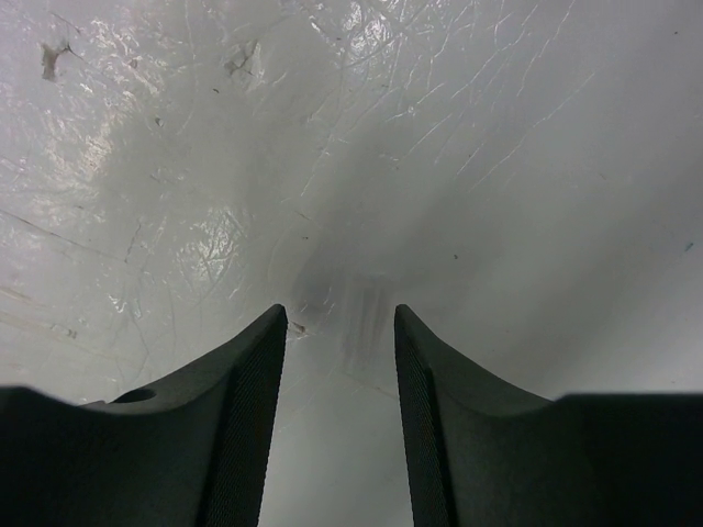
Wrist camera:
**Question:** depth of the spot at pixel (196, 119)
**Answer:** about 12.7 centimeters

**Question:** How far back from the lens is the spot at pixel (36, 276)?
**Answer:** about 14.4 centimeters

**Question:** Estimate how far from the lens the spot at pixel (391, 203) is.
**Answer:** about 14.4 centimeters

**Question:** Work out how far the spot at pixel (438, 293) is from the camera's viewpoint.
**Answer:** about 16.1 centimeters

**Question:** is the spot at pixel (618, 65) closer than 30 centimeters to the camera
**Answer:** yes

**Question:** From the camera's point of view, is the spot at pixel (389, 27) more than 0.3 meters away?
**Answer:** no

